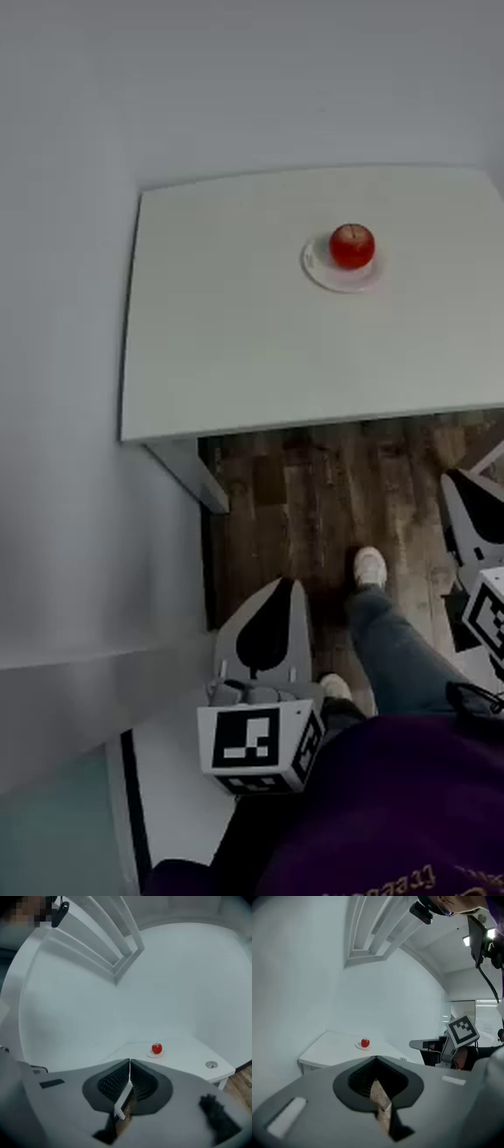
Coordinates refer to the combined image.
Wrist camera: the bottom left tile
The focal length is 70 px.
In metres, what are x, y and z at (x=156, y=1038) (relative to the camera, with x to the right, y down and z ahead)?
(0.347, 0.189, 0.792)

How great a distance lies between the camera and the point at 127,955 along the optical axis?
34.53 inches

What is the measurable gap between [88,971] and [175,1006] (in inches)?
37.31

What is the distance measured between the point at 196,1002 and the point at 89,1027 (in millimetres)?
1050

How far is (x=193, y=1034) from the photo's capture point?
1.998 ft

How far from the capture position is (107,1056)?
0.659 m

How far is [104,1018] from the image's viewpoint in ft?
2.343

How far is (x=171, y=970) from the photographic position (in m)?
0.656

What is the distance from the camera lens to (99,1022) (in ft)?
2.145

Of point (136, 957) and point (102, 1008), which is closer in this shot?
point (102, 1008)

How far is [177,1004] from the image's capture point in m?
0.669

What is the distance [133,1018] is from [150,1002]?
277mm

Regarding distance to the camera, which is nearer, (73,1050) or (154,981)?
(73,1050)

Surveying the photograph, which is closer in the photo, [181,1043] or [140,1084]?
[140,1084]

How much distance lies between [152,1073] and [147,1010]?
807mm

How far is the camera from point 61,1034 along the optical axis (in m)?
0.372

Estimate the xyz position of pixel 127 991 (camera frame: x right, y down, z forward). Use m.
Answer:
(0.013, -0.390, 0.916)

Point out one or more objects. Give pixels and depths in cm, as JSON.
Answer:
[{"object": "plate", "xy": [153, 1055], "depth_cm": 51.0}]
